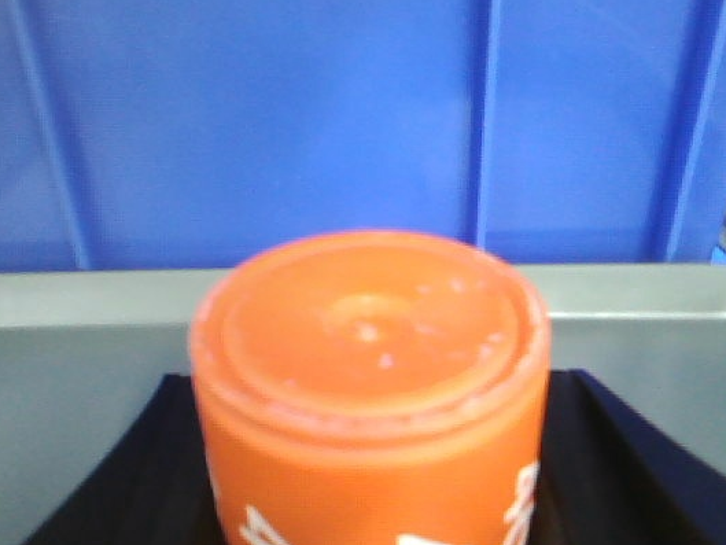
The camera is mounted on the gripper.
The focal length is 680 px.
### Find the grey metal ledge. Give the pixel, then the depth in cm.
x=39, y=324, 23.2 cm

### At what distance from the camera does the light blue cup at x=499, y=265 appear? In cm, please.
No light blue cup in this image.

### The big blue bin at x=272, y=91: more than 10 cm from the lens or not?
Yes.

